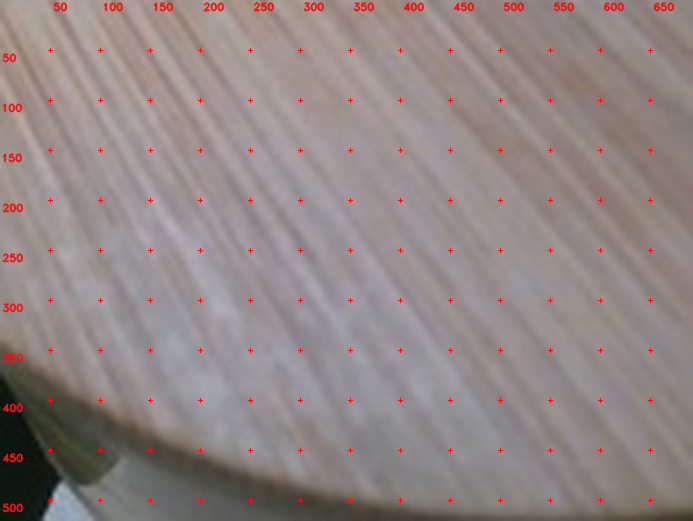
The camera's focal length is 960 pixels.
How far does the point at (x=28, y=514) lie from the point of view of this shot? 84 mm
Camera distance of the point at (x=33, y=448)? 84 mm
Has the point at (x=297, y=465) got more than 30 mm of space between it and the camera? Yes
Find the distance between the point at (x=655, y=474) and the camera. 45 mm
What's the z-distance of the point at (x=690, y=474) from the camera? 45 mm
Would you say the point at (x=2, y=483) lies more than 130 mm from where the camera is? No
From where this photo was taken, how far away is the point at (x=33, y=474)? 84 mm
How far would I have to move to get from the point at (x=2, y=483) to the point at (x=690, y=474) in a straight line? 56 mm
